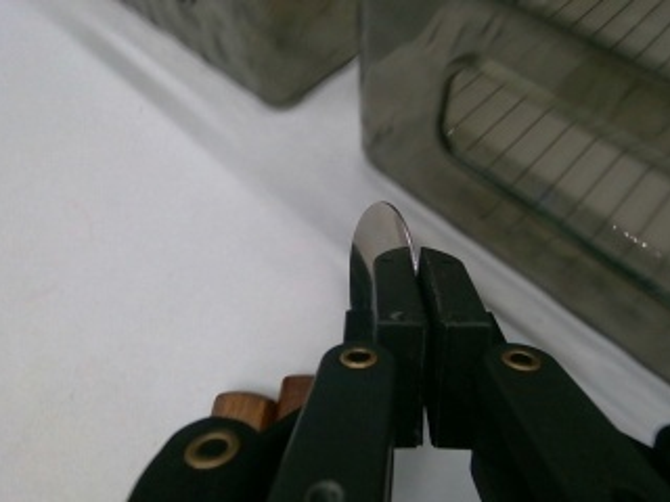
[request] At what distance from the camera does the shiny spoon near column 382, row 231 appear?
[reply] 12.1 centimetres
[request] Please estimate how far the point at column 147, row 113 lies from the shiny spoon near column 382, row 231.
[reply] 12.0 centimetres
[request] Depth-wise, which is further back, the point at column 72, row 252 or the point at column 482, row 160?
[reply] the point at column 72, row 252
[request] Camera distance of the point at column 116, row 469?
[reply] 12.2 centimetres
[request] Who's farther from the camera here, the point at column 147, row 113 or the point at column 660, row 312?
[reply] the point at column 147, row 113
